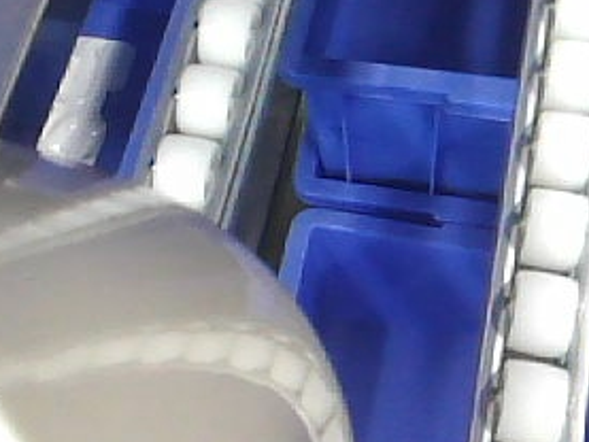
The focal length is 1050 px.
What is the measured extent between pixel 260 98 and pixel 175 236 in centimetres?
33.5

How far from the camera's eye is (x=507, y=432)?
0.368 meters

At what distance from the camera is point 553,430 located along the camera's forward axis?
366 mm

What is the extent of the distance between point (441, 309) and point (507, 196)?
45.1 centimetres

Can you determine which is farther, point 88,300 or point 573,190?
point 573,190

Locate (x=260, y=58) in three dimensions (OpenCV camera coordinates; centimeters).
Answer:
(-1.4, -6.7, 44.3)

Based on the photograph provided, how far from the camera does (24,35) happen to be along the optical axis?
423 mm

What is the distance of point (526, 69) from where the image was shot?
43.7 cm

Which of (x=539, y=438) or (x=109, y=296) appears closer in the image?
(x=109, y=296)

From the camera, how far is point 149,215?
4.46 inches

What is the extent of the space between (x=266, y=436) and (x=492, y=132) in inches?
25.11

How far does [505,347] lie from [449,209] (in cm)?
42.9

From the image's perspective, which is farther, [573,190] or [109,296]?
[573,190]

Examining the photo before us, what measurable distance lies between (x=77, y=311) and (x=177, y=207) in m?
0.043

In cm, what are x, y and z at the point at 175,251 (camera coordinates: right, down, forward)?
(-1.2, 0.3, 10.8)

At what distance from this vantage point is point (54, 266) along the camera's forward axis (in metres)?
0.087

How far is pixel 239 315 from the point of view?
0.107 metres

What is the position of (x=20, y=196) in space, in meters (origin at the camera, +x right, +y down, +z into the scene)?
(-0.025, -0.002, 0.098)

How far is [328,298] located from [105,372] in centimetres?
79.3

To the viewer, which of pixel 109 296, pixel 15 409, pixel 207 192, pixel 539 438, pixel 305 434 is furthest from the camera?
pixel 207 192

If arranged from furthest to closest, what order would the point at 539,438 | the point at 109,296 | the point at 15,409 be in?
the point at 539,438
the point at 109,296
the point at 15,409

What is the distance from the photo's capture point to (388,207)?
815 millimetres

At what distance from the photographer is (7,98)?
41.1cm
